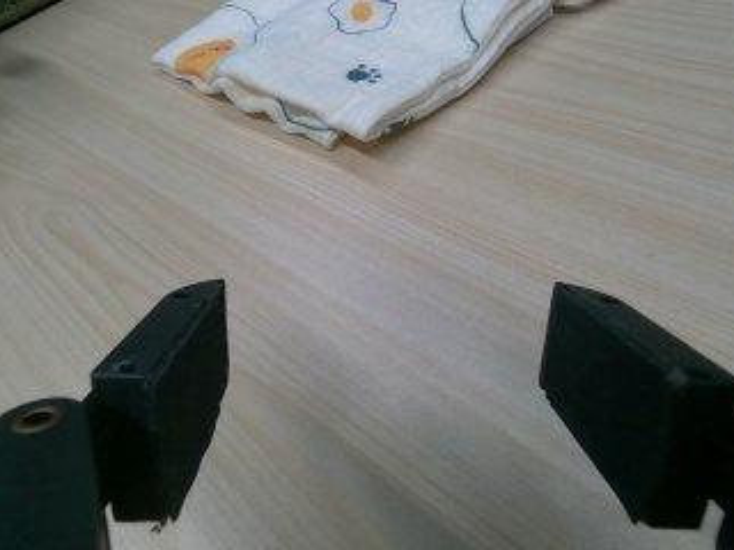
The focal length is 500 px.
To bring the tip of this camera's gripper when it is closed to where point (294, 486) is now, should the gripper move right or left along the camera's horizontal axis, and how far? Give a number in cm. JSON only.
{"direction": "left", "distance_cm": 2.0}

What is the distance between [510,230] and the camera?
0.162 m

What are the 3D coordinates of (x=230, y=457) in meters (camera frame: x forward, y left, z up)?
(0.130, 0.036, -0.048)

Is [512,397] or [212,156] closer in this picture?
[512,397]

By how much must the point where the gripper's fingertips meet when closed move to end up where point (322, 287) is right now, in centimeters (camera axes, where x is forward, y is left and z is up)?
(4.6, 1.6, 0.2)

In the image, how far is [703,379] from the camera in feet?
0.222

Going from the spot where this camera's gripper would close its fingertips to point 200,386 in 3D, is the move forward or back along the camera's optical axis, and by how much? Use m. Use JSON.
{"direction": "back", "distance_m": 0.034}

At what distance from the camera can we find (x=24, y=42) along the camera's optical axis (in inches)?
12.16

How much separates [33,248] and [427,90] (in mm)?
167

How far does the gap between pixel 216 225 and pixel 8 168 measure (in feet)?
0.416

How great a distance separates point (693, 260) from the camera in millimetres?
146

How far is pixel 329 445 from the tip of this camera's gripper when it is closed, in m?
0.043

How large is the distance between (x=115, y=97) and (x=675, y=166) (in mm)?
251

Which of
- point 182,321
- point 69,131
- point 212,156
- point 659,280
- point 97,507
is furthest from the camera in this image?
point 69,131

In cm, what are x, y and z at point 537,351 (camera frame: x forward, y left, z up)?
(13.6, -4.6, -2.1)

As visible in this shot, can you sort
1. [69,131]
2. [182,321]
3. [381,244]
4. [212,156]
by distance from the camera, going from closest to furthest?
[182,321] < [381,244] < [212,156] < [69,131]

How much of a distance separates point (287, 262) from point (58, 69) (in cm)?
22.2

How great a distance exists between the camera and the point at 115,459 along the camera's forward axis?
63 millimetres

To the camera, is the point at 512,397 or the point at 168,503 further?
the point at 512,397

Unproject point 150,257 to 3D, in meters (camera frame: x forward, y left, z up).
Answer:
(0.177, 0.079, 0.006)

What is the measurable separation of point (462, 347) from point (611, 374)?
6.1 cm

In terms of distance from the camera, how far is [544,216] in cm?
16.3

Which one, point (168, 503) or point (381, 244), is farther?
point (381, 244)

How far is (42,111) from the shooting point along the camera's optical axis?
0.252 meters

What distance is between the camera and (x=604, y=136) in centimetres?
18.1

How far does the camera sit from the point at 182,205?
192 mm

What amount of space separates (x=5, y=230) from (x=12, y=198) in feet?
0.069
